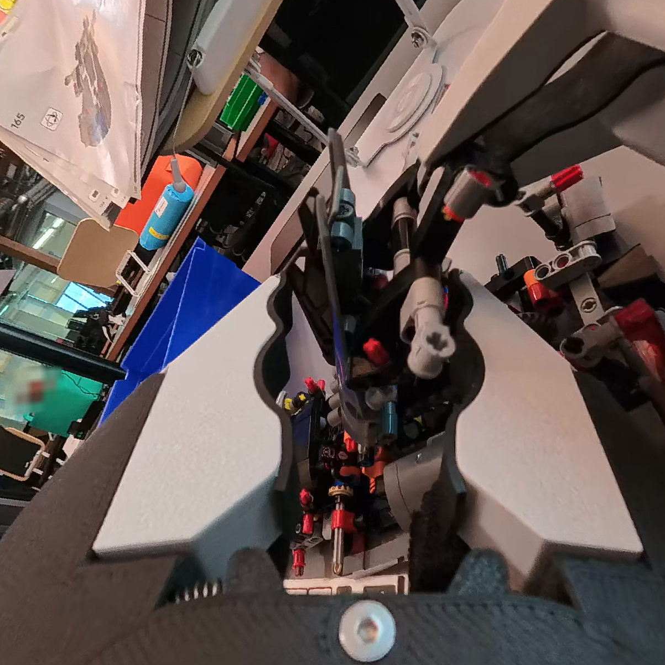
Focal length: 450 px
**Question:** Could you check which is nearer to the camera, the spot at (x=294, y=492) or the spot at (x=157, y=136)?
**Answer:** The spot at (x=294, y=492)

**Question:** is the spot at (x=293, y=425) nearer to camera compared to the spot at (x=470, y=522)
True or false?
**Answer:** False

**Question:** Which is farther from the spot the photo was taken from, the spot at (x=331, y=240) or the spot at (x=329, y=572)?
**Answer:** The spot at (x=329, y=572)

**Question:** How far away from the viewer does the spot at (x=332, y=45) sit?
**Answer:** About 44.5 inches

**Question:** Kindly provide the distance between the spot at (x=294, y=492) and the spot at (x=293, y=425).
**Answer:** About 7.3 inches

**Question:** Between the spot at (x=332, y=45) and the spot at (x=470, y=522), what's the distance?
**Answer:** About 51.5 inches

